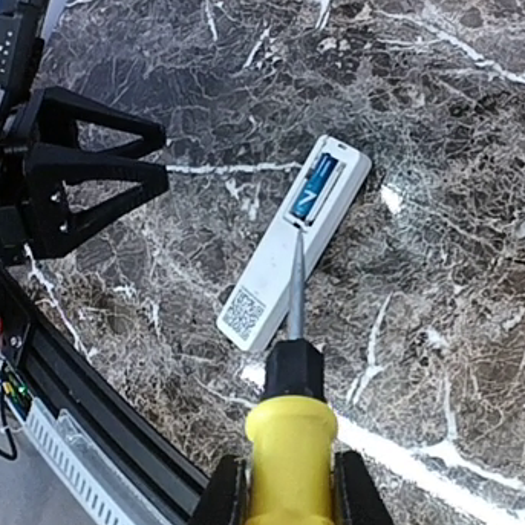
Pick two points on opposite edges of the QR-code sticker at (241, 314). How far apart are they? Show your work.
True size ≈ 2.7 cm
Endpoints: (232, 329), (253, 295)
Apparent size = √((253 − 232)² + (329 − 295)²) = 40 px
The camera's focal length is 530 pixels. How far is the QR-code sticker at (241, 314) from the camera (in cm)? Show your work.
Distance = focal length × true size ÷ apparent size = 530 × 2.7 ÷ 40 = 35.8 cm
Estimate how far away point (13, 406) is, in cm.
51.6
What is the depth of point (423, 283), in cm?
29.9
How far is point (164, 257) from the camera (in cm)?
42.4
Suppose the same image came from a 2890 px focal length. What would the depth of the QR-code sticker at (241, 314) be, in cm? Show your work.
Distance = focal length × true size ÷ apparent size = 2890 × 2.7 ÷ 40 = 195.1 cm
